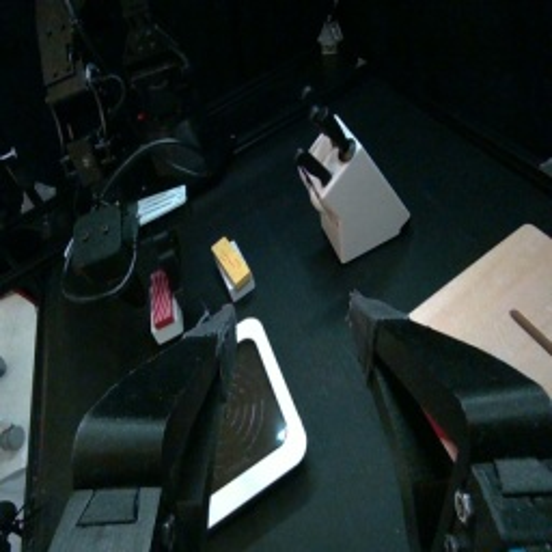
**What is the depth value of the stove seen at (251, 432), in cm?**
35.5 centimetres

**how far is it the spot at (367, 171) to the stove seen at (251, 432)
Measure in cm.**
27.1 centimetres

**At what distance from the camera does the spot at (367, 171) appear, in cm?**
42.4 centimetres

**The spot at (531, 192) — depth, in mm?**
461 millimetres

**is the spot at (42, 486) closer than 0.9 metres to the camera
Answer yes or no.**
Yes

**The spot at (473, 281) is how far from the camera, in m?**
0.389 metres

